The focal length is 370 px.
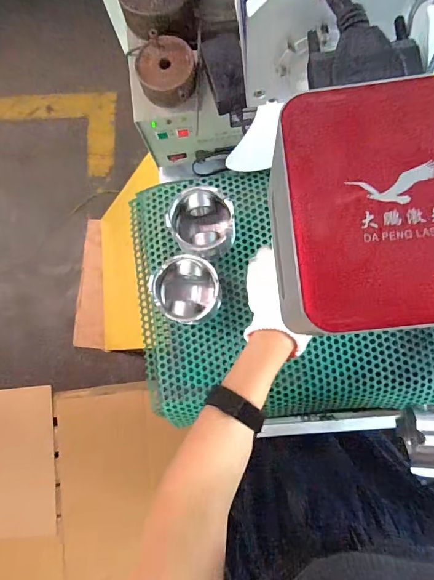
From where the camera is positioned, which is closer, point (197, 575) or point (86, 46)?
point (197, 575)

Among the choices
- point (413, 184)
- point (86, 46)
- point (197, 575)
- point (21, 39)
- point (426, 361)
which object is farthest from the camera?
point (86, 46)

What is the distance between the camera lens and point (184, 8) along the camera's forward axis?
0.46 m

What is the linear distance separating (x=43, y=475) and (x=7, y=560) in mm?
286

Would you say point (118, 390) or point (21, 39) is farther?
point (21, 39)

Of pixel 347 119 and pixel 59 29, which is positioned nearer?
pixel 347 119

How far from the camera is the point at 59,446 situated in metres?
1.20

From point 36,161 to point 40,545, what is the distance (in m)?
1.53

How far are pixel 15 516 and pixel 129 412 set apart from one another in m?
0.68

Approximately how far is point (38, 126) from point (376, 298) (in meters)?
1.70

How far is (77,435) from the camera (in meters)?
1.20

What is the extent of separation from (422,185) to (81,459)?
129.8 centimetres

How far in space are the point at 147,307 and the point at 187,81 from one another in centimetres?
32.6

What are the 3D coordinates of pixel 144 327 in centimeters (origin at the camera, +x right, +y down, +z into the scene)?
(-11.7, 6.1, 58.7)

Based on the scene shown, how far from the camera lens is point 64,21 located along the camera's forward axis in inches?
78.74

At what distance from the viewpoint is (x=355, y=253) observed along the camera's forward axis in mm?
168

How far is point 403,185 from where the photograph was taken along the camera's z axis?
170 mm

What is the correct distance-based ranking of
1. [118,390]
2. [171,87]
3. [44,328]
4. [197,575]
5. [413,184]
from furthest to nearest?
[44,328] → [118,390] → [171,87] → [197,575] → [413,184]

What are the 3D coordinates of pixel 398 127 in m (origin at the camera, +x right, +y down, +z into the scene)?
(0.087, -0.078, 0.175)

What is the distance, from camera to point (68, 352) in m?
1.39

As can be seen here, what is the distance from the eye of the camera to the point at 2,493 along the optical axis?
1359mm

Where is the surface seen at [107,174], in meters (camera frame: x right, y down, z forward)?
(-0.440, -0.465, 1.475)

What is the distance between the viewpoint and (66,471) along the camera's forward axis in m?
1.19
